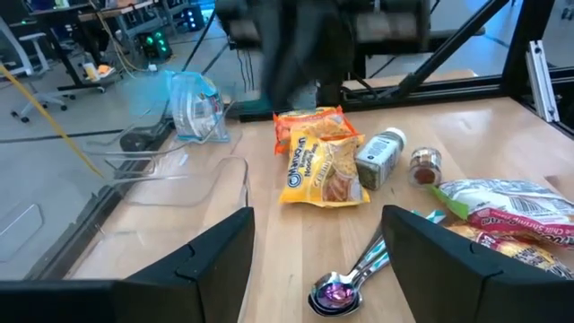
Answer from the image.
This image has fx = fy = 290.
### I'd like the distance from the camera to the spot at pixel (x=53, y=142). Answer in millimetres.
Around 2711mm.

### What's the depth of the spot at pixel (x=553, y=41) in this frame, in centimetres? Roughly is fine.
Around 284cm.

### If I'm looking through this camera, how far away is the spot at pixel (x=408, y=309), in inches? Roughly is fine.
Around 11in.

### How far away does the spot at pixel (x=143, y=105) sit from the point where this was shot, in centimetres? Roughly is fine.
Around 317cm.

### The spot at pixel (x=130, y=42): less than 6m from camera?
Yes.

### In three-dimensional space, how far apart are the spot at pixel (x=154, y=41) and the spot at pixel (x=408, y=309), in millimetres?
Around 5085mm.

